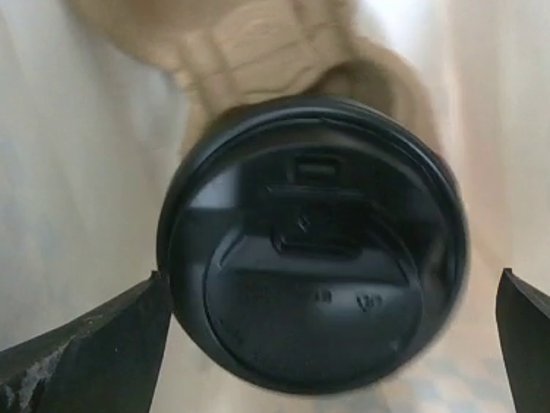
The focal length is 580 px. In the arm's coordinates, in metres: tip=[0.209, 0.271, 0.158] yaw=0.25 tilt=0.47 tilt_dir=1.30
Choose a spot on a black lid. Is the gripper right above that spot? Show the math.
Black lid: pixel (313, 242)
Spot straight below the gripper: (325, 276)
Offset right in the picture ≈ -0.003 m
Offset up in the picture ≈ 0.009 m
Picture right, in the arm's axes = (cos(yaw), sin(yaw)) = (cos(0.25), sin(0.25)) = (0.969, 0.247)
Picture up, in the arm's axes = (-sin(yaw), cos(yaw)) = (-0.247, 0.969)
Move = offset right · picture right + offset up · picture up = -0.003 · (0.969, 0.247) + 0.009 · (-0.247, 0.969) = (-0.005, 0.008) m
Target = tip + move = (0.209, 0.271) + (-0.005, 0.008) = (0.204, 0.279) m
Length of the move = √((-0.005)² + 0.008²) = 0.009 m
Lined up (within 0.02 m)? 0.009 < 0.02, so yes
